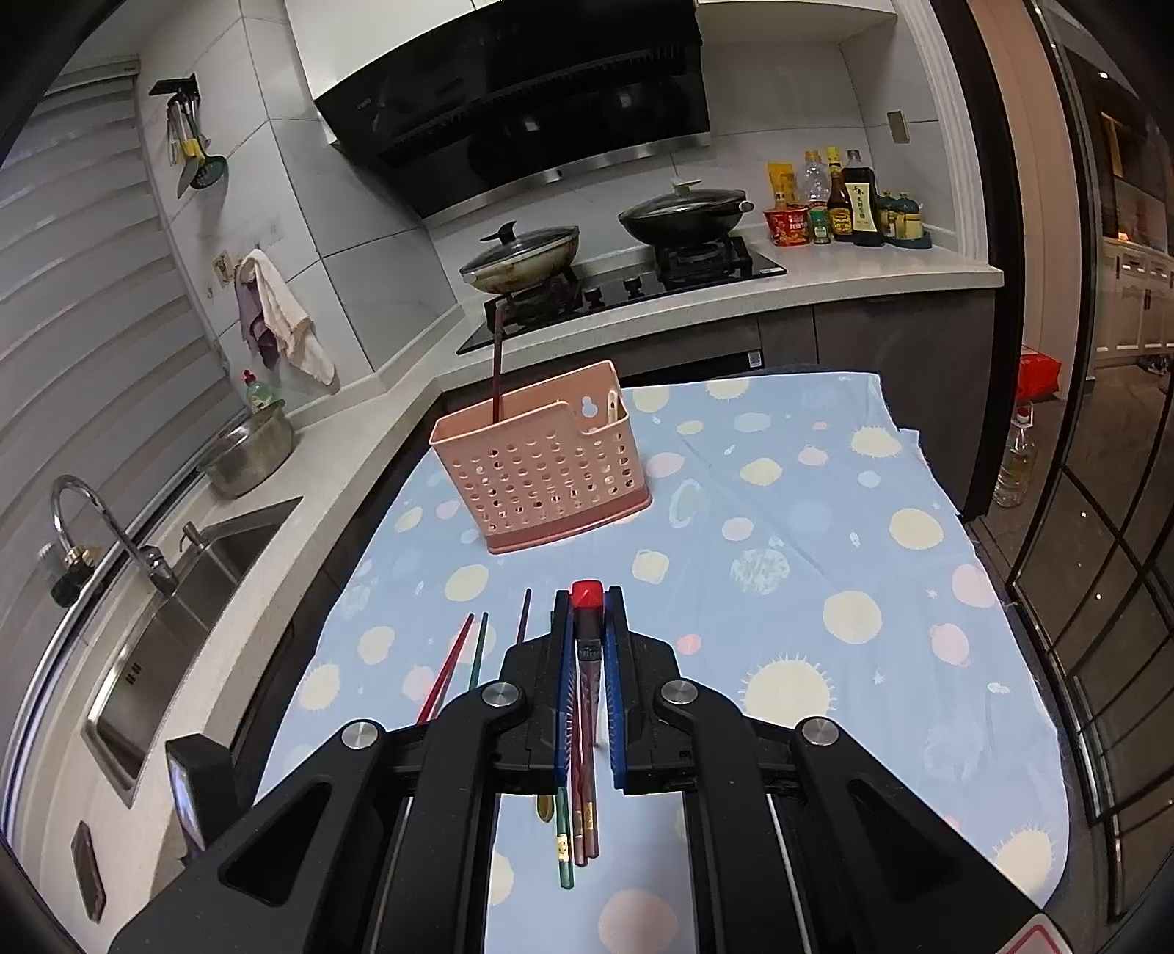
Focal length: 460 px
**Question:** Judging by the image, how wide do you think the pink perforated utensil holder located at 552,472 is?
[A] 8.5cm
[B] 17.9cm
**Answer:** B

